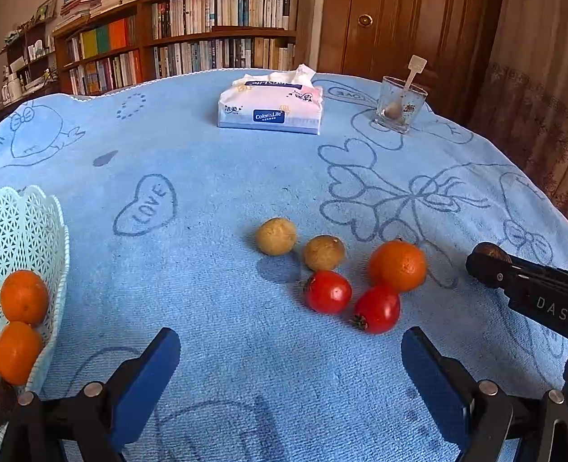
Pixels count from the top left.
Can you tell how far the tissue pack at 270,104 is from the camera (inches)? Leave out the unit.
12
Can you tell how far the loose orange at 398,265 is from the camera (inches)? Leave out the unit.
6
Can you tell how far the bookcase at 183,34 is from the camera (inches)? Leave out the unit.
42
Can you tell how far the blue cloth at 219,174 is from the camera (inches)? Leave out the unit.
10
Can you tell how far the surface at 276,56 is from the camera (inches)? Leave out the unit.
42
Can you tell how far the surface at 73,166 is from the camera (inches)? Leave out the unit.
10
